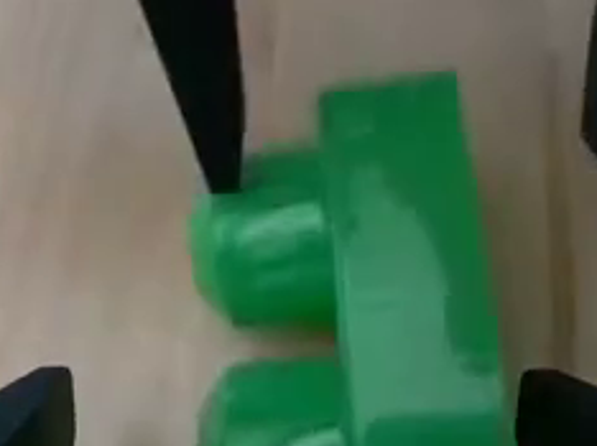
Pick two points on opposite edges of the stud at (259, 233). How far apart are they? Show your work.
Physical size ≈ 2.5 cm
Endpoints: (253, 156), (267, 326)
Size in the image = √((267 − 253)² + (326 − 156)²) = 171 px
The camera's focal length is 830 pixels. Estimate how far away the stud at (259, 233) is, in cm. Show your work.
Distance = focal length × physical size / size in the image = 830 × 2.5 / 171 = 12.1 cm
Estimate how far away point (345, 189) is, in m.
0.10
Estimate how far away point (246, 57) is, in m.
0.15
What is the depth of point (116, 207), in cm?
14.2
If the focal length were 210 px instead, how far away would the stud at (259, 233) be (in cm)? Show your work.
Distance = focal length × physical size / size in the image = 210 × 2.5 / 171 = 3.1 cm
